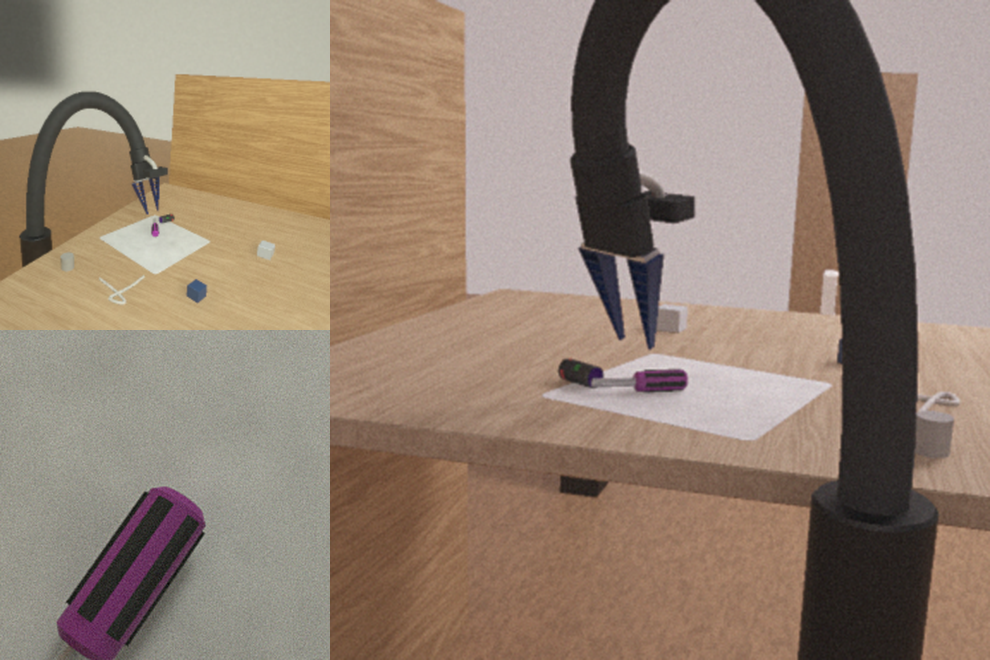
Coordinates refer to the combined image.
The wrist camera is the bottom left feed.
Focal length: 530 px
Of the spot at pixel column 195, row 378 and the screwdriver at pixel column 108, row 607, the one with the larger depth is the spot at pixel column 195, row 378.
From the lens, the spot at pixel column 60, row 511 is about 19.3 cm away.
The distance from the camera to the spot at pixel column 68, row 346 is 20.6 cm.
The distance from the camera to the spot at pixel column 288, row 659 comes out to 18.8 cm.
